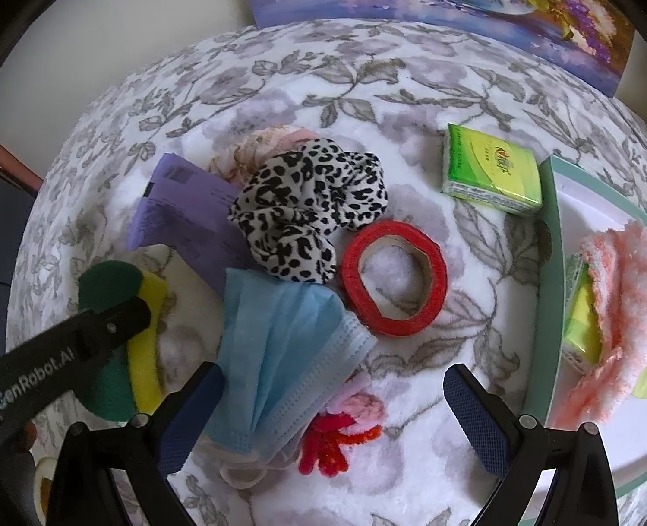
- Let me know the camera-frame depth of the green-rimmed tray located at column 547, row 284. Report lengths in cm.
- Its depth is about 11.0 cm.
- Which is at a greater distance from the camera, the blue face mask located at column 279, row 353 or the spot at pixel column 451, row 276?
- The spot at pixel column 451, row 276 is deeper.
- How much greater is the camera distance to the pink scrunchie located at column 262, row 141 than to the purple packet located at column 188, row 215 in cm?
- The pink scrunchie located at column 262, row 141 sits 2.6 cm further back.
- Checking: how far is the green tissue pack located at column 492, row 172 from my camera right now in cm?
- About 12.3 cm.
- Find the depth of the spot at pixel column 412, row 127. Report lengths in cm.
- Close to 16.6 cm.
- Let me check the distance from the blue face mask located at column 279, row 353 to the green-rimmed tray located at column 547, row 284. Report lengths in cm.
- Estimated: 14.7 cm.
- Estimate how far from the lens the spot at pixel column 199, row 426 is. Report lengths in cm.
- Its depth is about 7.5 cm.
